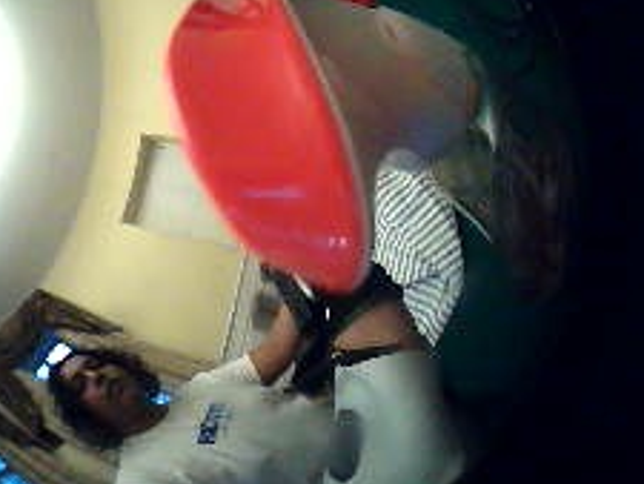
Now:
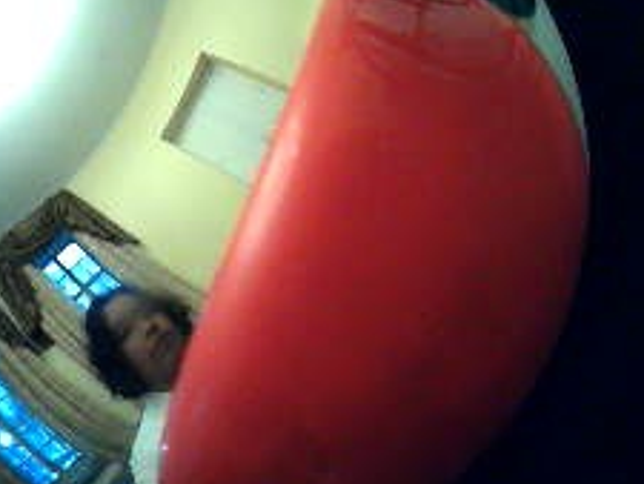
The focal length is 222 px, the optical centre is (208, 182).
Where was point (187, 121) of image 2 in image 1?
[144, 201]
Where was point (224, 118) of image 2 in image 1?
[177, 190]
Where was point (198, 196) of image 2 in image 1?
[171, 269]
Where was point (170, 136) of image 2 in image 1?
[130, 218]
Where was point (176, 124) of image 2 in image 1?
[133, 206]
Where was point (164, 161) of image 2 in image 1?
[129, 244]
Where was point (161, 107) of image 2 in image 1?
[117, 193]
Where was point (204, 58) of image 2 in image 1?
[145, 139]
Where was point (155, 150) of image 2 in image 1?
[119, 235]
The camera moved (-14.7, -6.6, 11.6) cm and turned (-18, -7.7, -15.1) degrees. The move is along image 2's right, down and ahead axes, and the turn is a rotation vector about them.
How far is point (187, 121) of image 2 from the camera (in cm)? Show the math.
Match in image 1: (144, 201)
Lens distortion: small
Without the rotation = (144, 201) rotated by (18, 7.7, 15.1) degrees = (180, 118)
Shift in x = 180 - 187 = -7 px, too small to triangulate
Depth by eye ≈ 345.5 cm
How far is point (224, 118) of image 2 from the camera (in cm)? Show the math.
Match in image 1: (177, 190)
Lens distortion: small
Without the rotation = (177, 190) rotated by (18, 7.7, 15.1) degrees = (215, 115)
Shift in x = 215 - 224 = -9 px, too small to triangulate
Depth by eye ≈ 326.2 cm
